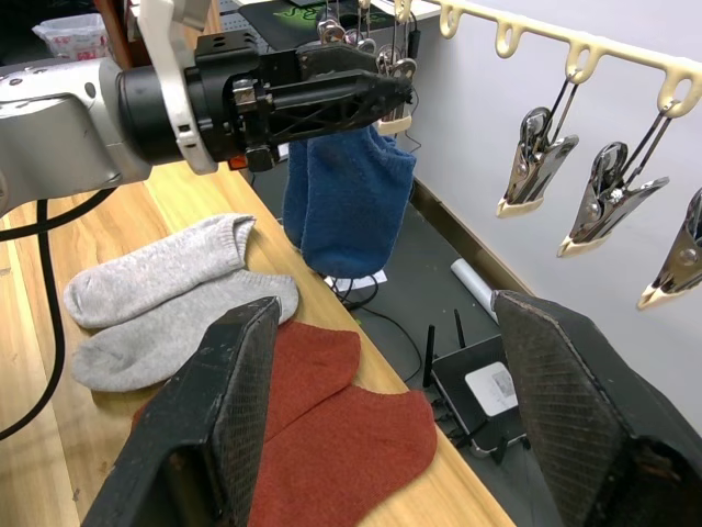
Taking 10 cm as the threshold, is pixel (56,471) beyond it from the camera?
Yep.
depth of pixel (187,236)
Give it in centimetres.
42.3 cm.
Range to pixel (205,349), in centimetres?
7.5 cm.
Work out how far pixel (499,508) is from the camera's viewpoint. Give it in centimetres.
28.2 cm.
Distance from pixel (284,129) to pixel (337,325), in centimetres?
20.2 cm.
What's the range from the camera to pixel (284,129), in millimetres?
210 mm.
